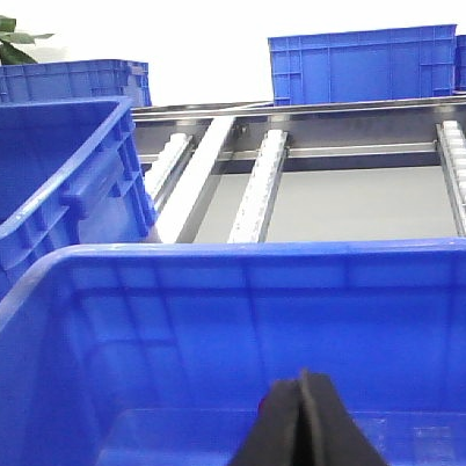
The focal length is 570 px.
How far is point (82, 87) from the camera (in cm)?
174.5
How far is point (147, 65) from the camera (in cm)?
197.8
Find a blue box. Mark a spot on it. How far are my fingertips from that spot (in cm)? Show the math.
Where the fingertips would meet: at (304, 421), depth ≈ 11.7 cm
Blue box: at (384, 64), depth ≈ 134.5 cm
Ahead = object depth - fingertip depth = 134.5 - 11.7 = 122.8 cm
Right of the fingertips ≈ 21.9 cm
Down from the fingertips ≈ -50.3 cm
Straight-line distance = √(ahead² + right² + down²) = √(122.8² + 21.9² + (-50.3)²) = 134.5 cm
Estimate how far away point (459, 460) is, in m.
0.423
